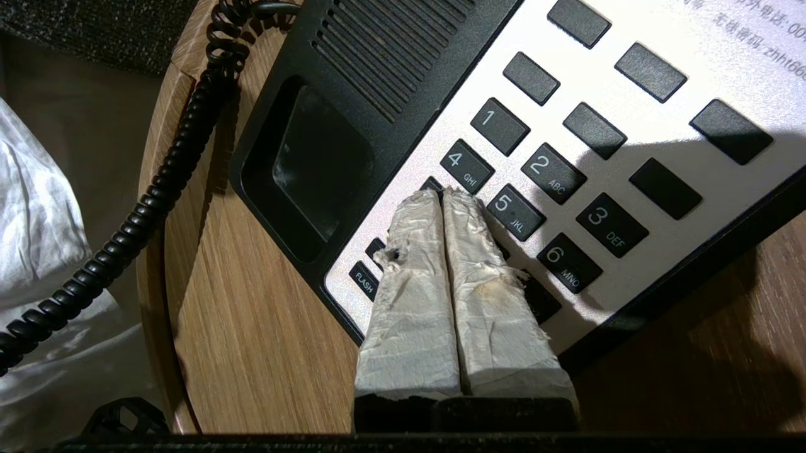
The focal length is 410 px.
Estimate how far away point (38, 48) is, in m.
0.328
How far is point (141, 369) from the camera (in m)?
0.509
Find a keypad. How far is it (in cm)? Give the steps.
Location: (496, 123)
Opposite edges: (481, 109), (518, 143)
Size in the image = √((518 − 481)² + (143 − 109)²) = 50 px
Physical size ≈ 1.5 cm
Distance = focal length × physical size / size in the image = 410 × 1.5 / 50 = 12.3 cm
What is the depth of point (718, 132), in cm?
9.1
